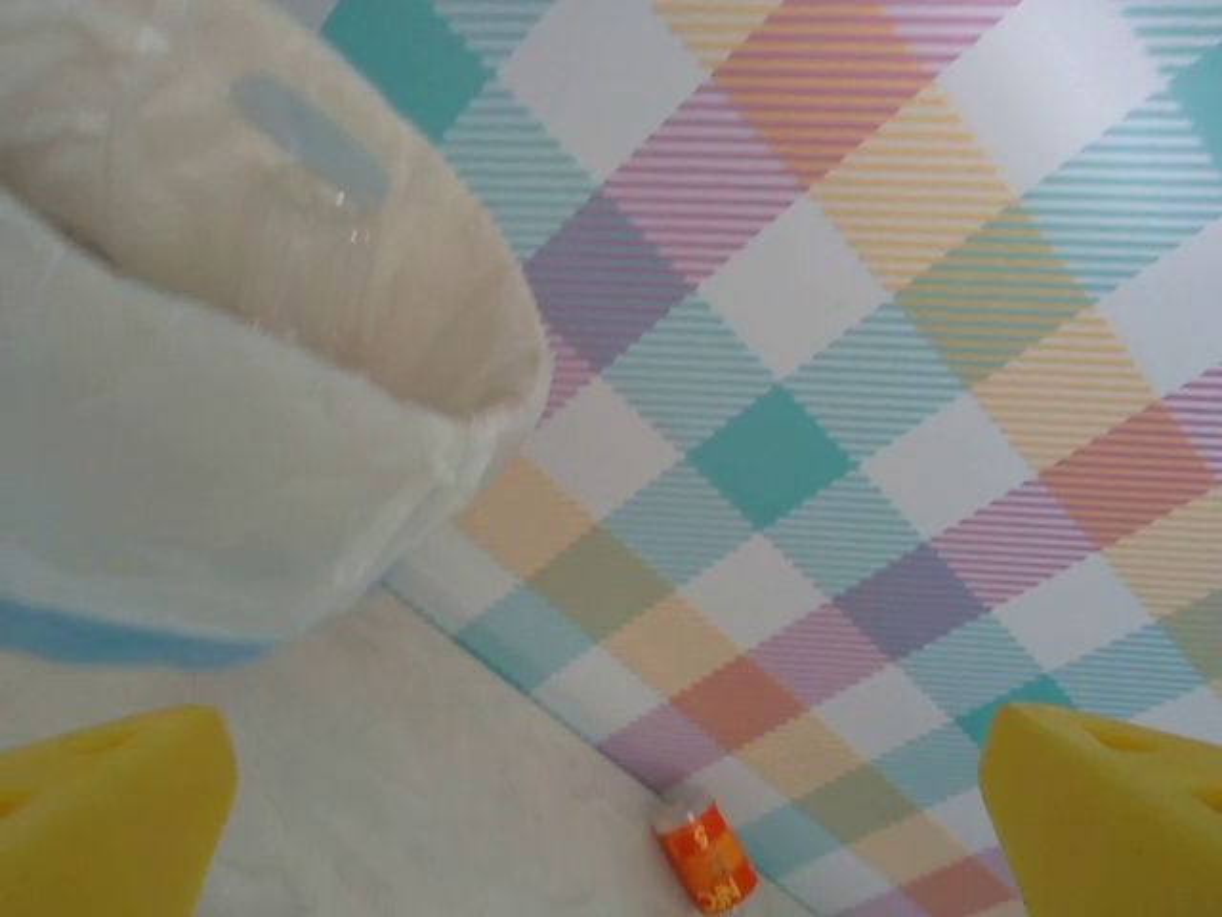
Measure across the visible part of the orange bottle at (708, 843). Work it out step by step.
Physical span ≈ 5.8 cm
Opposite edges: (671, 864), (731, 831)
Span in pixels = √((731 − 671)² + (864 − 831)²) = 68 px
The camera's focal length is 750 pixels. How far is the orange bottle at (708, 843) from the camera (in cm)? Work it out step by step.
Distance = focal length × physical span / span in pixels = 750 × 5.8 / 68 = 64.0 cm
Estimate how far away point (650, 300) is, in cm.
49.0
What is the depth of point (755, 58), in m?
0.416
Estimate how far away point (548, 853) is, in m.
0.567
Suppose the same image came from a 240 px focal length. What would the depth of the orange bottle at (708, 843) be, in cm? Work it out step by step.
Distance = focal length × physical span / span in pixels = 240 × 5.8 / 68 = 20.5 cm
